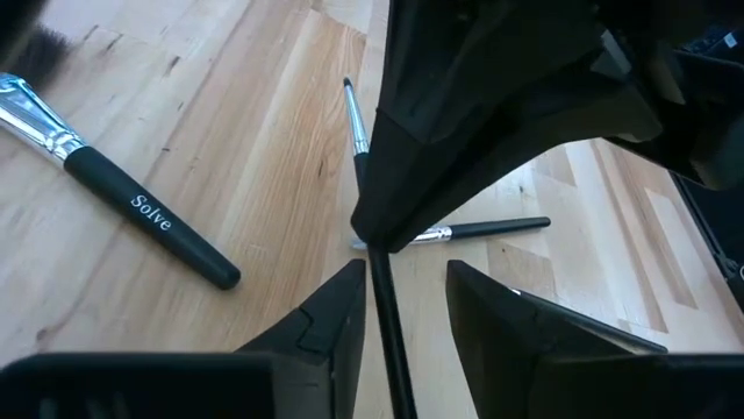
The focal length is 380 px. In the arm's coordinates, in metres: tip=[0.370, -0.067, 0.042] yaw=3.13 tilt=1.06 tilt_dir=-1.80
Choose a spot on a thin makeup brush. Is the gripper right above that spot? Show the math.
Thin makeup brush: pixel (473, 232)
Spot straight below the gripper: (352, 339)
Offset right in the picture ≈ 0.065 m
Offset up in the picture ≈ 0.065 m
Picture right, in the arm's axes = (cos(yaw), sin(yaw)) = (cos(3.13), sin(3.13)) = (-1.000, 0.012)
Picture up, in the arm's axes = (-sin(yaw), cos(yaw)) = (-0.012, -1.000)
Move = offset right * picture right + offset up * picture up = 0.065 * (-1.000, 0.012) + 0.065 * (-0.012, -1.000) = (-0.066, -0.064) m
Goal = tip + move = (0.370, -0.067) + (-0.066, -0.064) = (0.304, -0.131) m
Length of the move = sqrt((-0.066)^2 + (-0.064)^2) = 0.092 m
Lined up (within 0.02 m)? 0.092 >= 0.02, so no
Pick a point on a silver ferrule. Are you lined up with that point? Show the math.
Silver ferrule: pixel (29, 118)
Spot straight below the gripper: (352, 339)
Offset right in the picture ≈ -0.130 m
Offset up in the picture ≈ 0.057 m
Picture right, in the arm's axes = (cos(yaw), sin(yaw)) = (cos(3.13), sin(3.13)) = (-1.000, 0.012)
Picture up, in the arm's axes = (-sin(yaw), cos(yaw)) = (-0.012, -1.000)
Move = offset right * picture right + offset up * picture up = -0.130 * (-1.000, 0.012) + 0.057 * (-0.012, -1.000) = (0.129, -0.059) m
Goal = tip + move = (0.370, -0.067) + (0.129, -0.059) = (0.499, -0.126) m
Length of the move = sqrt(0.129^2 + (-0.059)^2) = 0.142 m
Lined up (within 0.02 m)? 0.142 >= 0.02, so no
